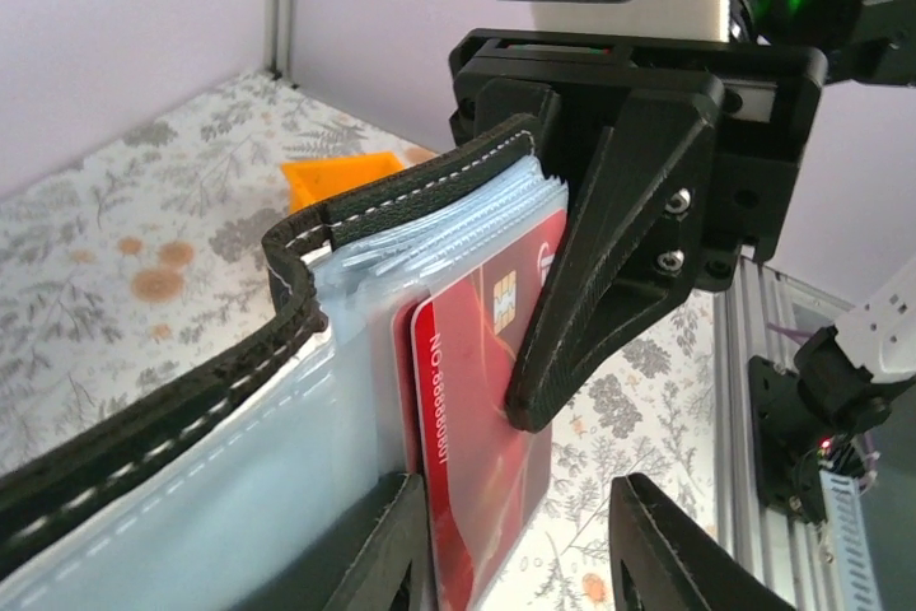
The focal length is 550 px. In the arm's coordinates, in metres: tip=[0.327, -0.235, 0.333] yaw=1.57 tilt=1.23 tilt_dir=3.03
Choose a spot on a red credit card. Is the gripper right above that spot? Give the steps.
Red credit card: at (485, 458)
Spot straight below the gripper: (477, 561)
Error right in the image ≈ -0.003 m
Error up in the image ≈ 0.015 m
Image right, in the arm's axes = (cos(yaw), sin(yaw)) = (cos(1.57), sin(1.57)) = (0.001, 1.000)
Image up, in the arm's axes = (-sin(yaw), cos(yaw)) = (-1.000, 0.001)
Move = error right × image right + error up × image up = -0.003 × (0.001, 1.000) + 0.015 × (-1.000, 0.001) = (-0.015, -0.003) m
New position = tip + move = (0.327, -0.235) + (-0.015, -0.003) = (0.312, -0.238) m
Distance to move = √((-0.015)² + (-0.003)²) = 0.015 m
Lined up (within 0.02 m)? 0.015 < 0.02, so yes
